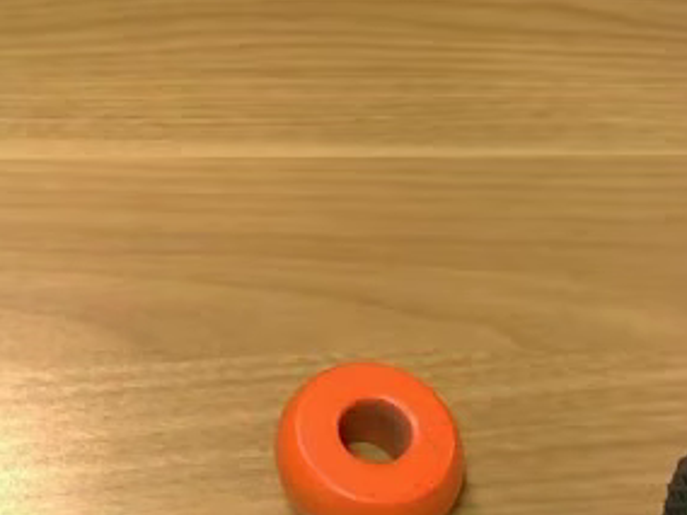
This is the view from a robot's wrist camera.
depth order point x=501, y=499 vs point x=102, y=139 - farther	point x=102, y=139
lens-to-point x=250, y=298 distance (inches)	10.5
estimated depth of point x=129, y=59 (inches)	13.1
